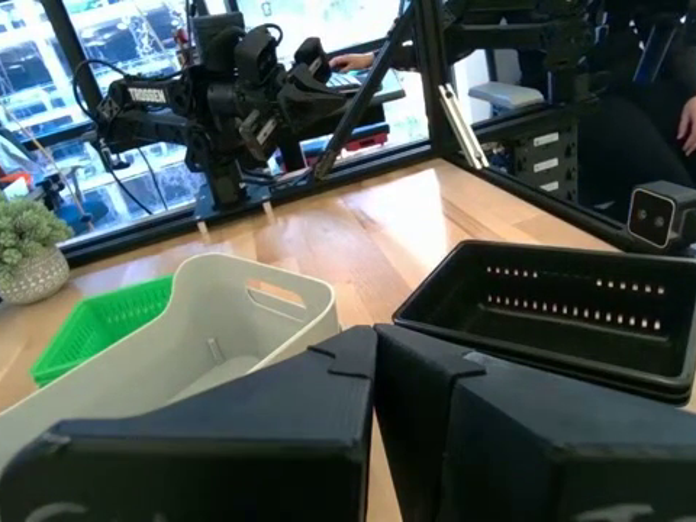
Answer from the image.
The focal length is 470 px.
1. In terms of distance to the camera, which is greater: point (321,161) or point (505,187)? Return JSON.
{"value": "point (321,161)"}
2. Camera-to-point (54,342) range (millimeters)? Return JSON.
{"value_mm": 394}
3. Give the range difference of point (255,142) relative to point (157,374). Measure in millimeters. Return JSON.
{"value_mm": 331}
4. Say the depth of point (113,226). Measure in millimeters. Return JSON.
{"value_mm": 905}
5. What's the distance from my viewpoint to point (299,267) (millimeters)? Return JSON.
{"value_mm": 597}
